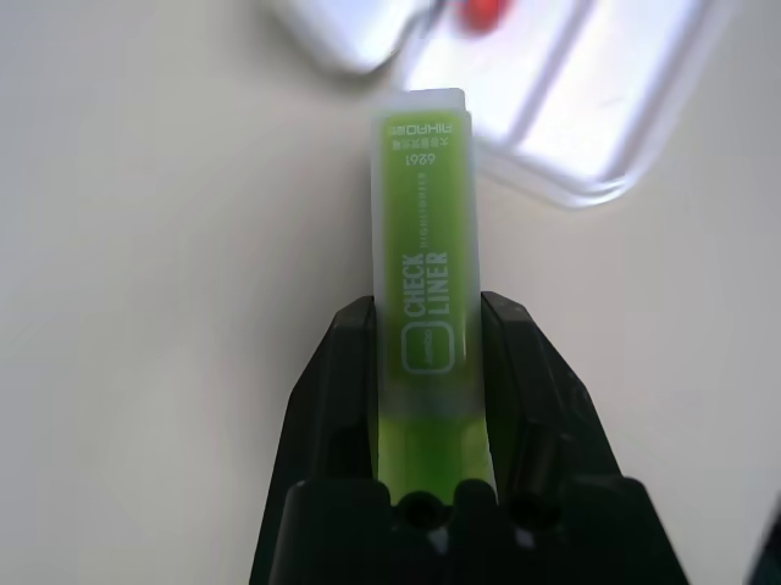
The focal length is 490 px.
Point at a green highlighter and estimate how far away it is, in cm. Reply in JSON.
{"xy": [432, 441], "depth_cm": 10.7}
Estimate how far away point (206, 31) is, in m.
0.18
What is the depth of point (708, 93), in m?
0.16
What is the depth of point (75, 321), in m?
0.17
